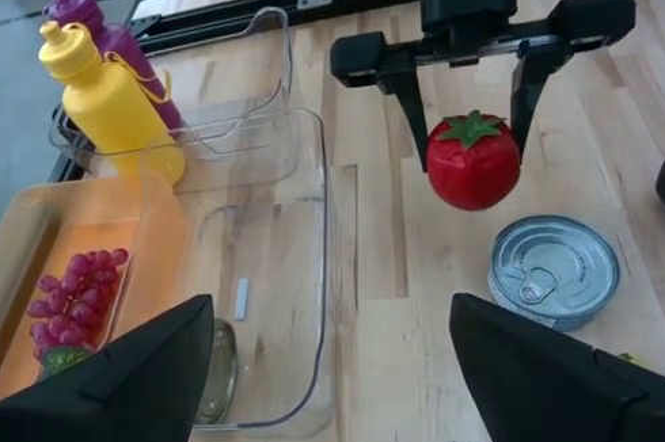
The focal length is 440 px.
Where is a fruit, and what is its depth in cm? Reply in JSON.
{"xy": [471, 157], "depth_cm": 28.9}
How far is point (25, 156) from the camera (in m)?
2.20
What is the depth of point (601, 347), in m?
0.31
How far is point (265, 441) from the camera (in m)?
0.34
